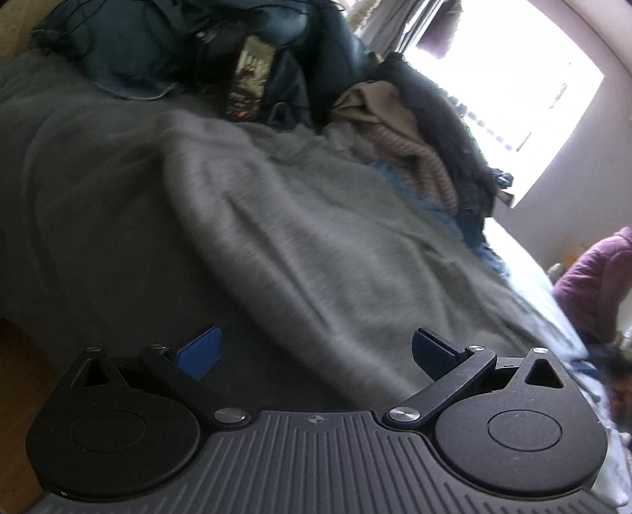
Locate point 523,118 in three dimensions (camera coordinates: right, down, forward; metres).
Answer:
(2.127, -1.443, 2.206)

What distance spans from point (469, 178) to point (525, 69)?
2.647 m

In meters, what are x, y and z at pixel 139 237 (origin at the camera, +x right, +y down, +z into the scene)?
(-0.114, -0.014, 0.166)

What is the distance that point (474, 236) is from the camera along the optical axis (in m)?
0.629

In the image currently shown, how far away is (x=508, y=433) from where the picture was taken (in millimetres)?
47

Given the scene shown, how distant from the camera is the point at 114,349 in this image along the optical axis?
0.128 metres

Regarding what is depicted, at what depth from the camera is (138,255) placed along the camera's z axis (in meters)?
0.160

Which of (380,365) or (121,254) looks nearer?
(121,254)

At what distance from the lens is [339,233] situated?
0.262 m

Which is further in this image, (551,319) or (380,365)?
(551,319)

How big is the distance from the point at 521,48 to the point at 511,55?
0.151m

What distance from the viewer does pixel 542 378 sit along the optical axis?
0.071 metres

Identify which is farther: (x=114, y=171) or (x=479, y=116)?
(x=479, y=116)

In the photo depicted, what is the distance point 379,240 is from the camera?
30.3 cm

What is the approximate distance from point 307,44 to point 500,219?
2272 millimetres

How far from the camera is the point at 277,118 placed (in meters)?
0.487

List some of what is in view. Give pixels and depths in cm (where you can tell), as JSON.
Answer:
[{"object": "maroon garment", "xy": [592, 285]}, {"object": "dark grey bedcover", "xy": [79, 197], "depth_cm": 15.5}, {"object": "bright window", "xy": [513, 79]}, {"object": "light grey garment", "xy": [296, 237], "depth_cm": 20.7}]

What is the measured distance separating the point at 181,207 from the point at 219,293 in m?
0.059
